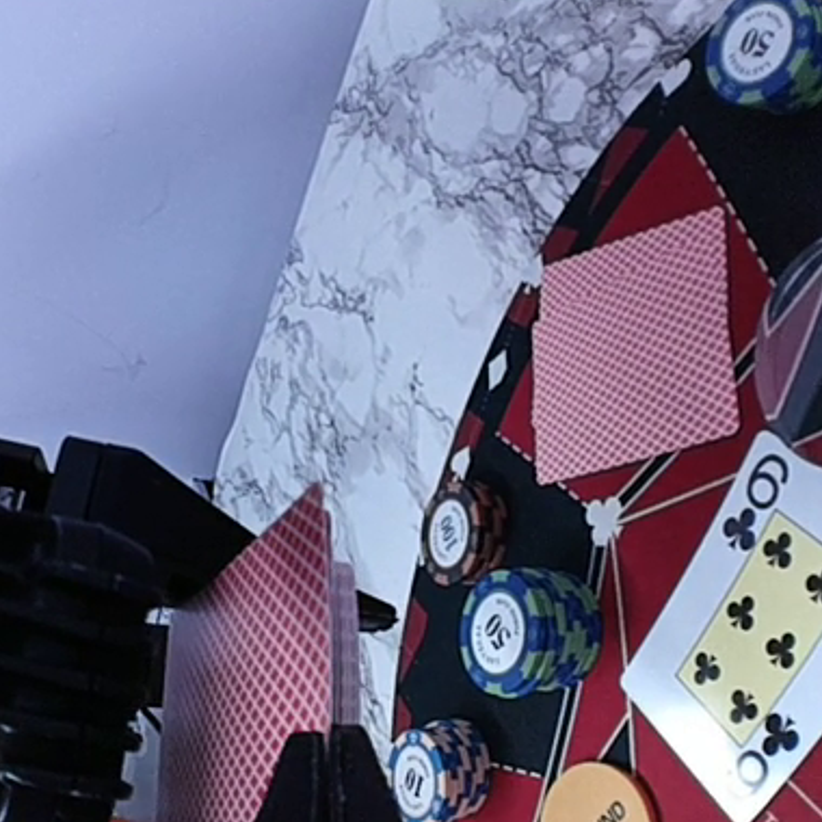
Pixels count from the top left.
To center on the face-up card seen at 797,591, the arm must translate right.
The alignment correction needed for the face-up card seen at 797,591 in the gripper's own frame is 11.9 cm right and 2.8 cm down.
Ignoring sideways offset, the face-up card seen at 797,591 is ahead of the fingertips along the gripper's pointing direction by 5.5 cm.
